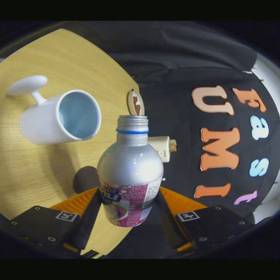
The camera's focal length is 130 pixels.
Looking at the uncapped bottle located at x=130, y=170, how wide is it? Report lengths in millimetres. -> The breadth of the uncapped bottle located at x=130, y=170 is about 56 millimetres.
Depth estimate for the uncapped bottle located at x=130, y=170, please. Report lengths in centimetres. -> From the viewpoint of this photo, the uncapped bottle located at x=130, y=170 is 9.3 centimetres away.
